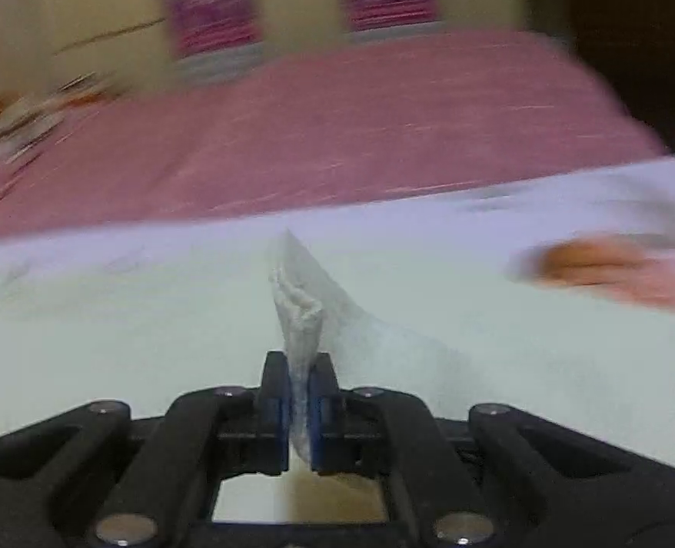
**distance camera pixel 177,322
Report lengths in cm.**
28.3 cm

**Depth to pixel 138,250, please. Report lengths in cm.**
34.9 cm

**Estimate the distance from the camera to pixel 29,227. Report lengths in cm.**
115.0 cm

**What is the depth value of pixel 512,242? Report lengths in cm.**
28.6 cm

**If I'm looking through this camera, how far away is pixel 146,364? Report lengths in cm.**
26.0 cm

**I want to know how far pixel 207,12 is from the camera. Report lengths in cm.**
213.3 cm

